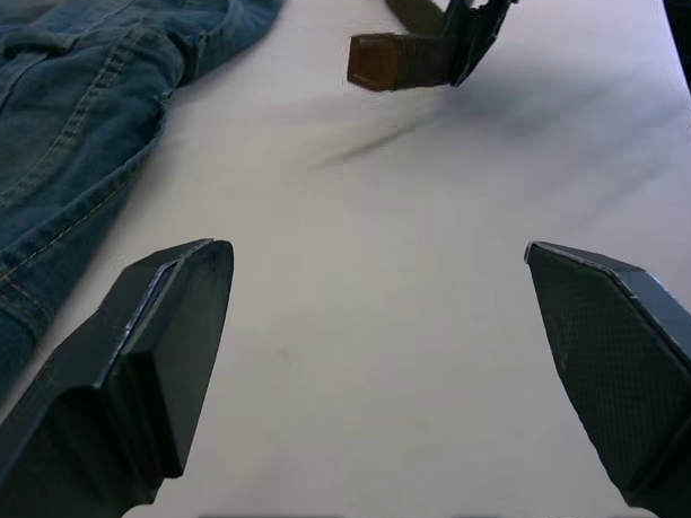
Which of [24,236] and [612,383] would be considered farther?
[24,236]

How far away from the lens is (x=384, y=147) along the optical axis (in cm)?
26.3

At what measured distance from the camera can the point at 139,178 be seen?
0.235 metres

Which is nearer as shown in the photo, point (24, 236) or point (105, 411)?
point (105, 411)

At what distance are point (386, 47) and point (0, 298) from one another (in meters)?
0.222

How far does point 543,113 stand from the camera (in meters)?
0.306

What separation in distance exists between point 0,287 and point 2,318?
0.53 inches

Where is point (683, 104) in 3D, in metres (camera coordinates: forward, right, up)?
(0.339, 0.262, 0.120)

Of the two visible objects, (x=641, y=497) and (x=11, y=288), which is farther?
(x=11, y=288)

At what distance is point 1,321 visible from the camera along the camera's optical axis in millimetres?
165

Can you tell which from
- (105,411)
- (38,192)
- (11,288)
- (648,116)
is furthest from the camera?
(648,116)

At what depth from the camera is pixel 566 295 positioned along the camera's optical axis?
0.281 feet

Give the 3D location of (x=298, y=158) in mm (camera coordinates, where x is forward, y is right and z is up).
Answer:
(251, -27, 57)

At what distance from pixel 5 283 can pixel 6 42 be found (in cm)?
22.2

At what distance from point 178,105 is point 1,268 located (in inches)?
5.92

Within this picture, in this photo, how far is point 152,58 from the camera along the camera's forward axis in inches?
11.38

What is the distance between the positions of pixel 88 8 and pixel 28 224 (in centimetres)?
25.1

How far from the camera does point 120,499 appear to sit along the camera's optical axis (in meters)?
0.063

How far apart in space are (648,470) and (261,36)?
1.241 feet

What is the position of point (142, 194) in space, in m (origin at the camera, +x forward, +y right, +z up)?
(0.225, -0.105, 0.033)

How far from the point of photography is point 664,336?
0.202 ft

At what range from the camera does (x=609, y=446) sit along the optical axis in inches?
2.83

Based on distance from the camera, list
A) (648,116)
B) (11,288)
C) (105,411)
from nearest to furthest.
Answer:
(105,411), (11,288), (648,116)
